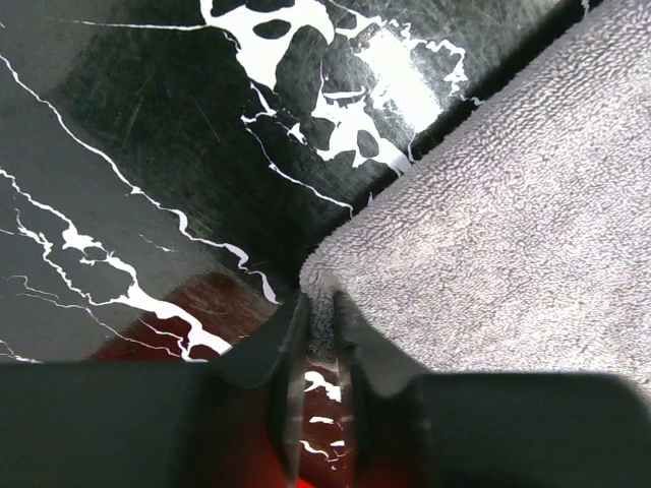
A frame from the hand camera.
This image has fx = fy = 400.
* **the point at (308, 24) depth:** 4.2 inches
* **the point at (604, 355) depth:** 6.8 inches
* **the point at (282, 94) depth:** 4.6 inches
* **the point at (520, 76) depth:** 4.6 inches
* **the point at (132, 128) depth:** 4.6 inches
* **the point at (169, 310) depth:** 5.9 inches
* **3D dist the point at (308, 24) to the point at (3, 248):** 4.8 inches
